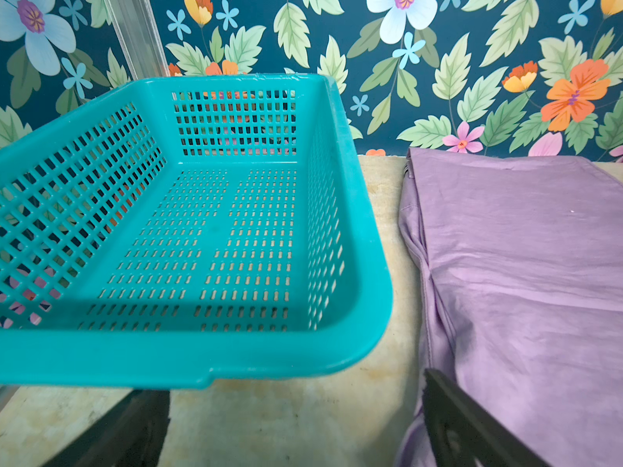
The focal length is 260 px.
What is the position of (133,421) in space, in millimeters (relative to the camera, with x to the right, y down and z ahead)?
(-50, 49, 71)

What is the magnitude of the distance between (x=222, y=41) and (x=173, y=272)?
1.044 ft

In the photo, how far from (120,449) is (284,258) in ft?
0.619

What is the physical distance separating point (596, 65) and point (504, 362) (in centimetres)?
40.6

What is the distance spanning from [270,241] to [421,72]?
0.309 metres

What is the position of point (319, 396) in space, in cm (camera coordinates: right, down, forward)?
(0.5, 9.9, 16.9)

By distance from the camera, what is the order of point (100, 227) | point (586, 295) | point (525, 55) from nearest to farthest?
1. point (586, 295)
2. point (100, 227)
3. point (525, 55)

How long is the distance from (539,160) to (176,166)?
1.727 ft

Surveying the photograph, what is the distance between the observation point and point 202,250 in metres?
0.260

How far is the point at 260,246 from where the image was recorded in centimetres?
26.3

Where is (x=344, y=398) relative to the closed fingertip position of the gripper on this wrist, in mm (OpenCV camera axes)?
(24, 49, 74)

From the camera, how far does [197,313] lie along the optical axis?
0.698 feet

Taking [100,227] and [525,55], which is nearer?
[100,227]

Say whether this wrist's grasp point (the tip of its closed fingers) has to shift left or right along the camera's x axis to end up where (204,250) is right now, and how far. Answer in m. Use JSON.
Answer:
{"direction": "left", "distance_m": 0.106}

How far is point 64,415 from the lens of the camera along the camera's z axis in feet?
0.525

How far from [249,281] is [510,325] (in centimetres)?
20.4

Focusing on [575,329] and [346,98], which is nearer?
[575,329]

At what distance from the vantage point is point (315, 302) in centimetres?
18.4

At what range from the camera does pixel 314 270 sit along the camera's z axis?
0.208 metres

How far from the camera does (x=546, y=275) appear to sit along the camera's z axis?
227 millimetres

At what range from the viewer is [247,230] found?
0.924 feet

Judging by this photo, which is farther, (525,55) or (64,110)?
(525,55)

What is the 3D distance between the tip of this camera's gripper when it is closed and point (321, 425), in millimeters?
86

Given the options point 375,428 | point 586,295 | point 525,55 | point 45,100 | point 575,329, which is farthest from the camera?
point 525,55

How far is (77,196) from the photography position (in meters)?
0.228

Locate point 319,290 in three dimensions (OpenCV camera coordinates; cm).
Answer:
(0.5, 3.6, 17.6)

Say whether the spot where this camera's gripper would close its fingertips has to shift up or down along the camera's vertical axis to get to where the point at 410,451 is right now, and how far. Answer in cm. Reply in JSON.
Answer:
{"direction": "down", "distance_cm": 6.4}
